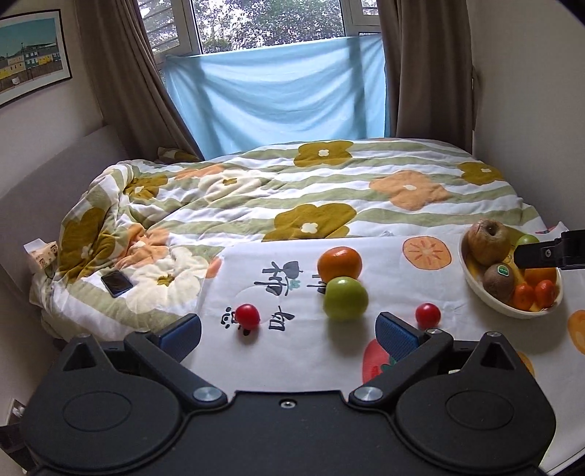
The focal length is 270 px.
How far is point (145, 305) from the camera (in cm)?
65.5
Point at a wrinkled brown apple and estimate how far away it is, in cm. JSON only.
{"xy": [489, 242], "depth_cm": 31.6}
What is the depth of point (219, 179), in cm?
113.2
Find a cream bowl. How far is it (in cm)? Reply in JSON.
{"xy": [490, 298], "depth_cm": 27.5}
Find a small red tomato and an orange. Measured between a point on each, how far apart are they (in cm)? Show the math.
Small red tomato: at (248, 317), depth ~ 34.1 cm
Orange: at (339, 264), depth ~ 35.8 cm
Gap across the image ~ 13.7 cm
Depth gap = 35.8 - 34.1 = 1.7 cm
Straight-line distance = sqrt(gap across the image**2 + depth gap**2) = sqrt(13.7**2 + 1.7**2) = 13.8 cm
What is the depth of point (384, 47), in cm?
110.4
